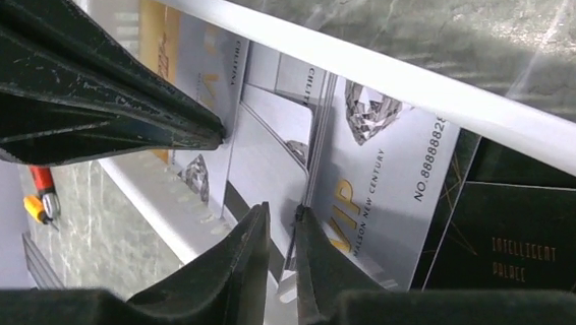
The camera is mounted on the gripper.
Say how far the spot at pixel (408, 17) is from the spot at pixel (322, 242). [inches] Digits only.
2.9
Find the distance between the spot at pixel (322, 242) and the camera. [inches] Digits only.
4.2
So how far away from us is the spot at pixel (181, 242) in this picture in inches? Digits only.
7.3
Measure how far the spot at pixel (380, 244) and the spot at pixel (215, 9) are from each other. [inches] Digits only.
3.7
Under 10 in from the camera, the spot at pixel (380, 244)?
Yes.
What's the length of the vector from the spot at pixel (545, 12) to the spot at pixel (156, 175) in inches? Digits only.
7.3
